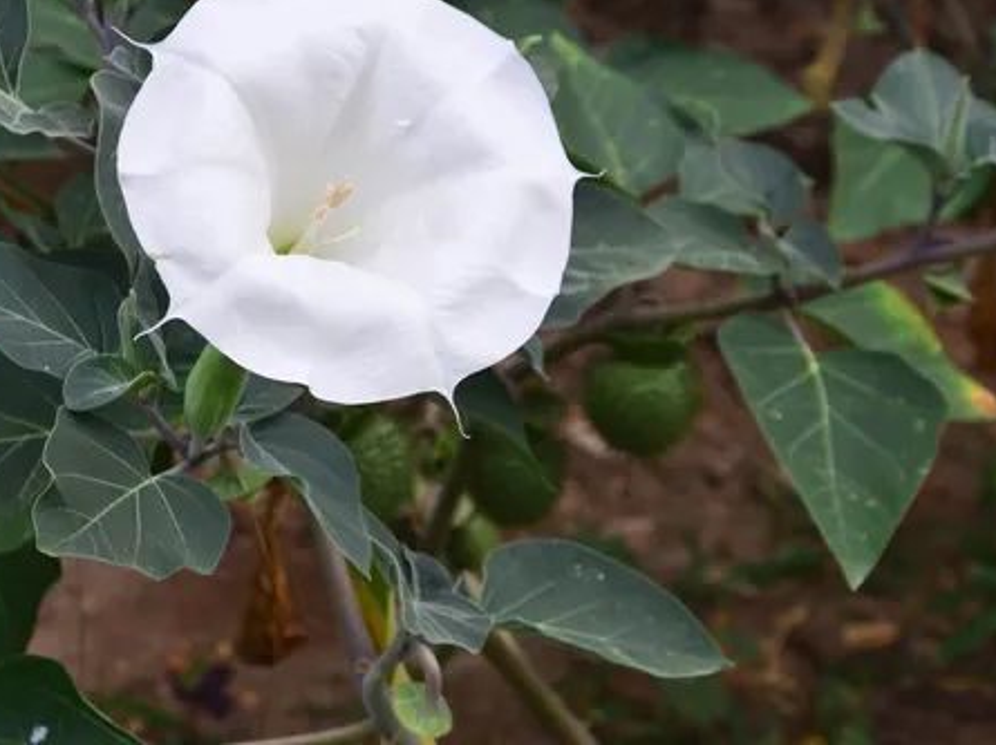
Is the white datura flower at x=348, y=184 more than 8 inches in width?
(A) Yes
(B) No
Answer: B
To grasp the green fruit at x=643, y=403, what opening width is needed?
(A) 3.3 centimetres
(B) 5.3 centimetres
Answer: A
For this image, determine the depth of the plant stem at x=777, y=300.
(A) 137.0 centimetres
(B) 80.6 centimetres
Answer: B
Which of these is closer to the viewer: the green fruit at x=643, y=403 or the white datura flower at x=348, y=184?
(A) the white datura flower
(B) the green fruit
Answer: A
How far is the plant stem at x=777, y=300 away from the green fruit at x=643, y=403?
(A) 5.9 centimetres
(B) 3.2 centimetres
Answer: A
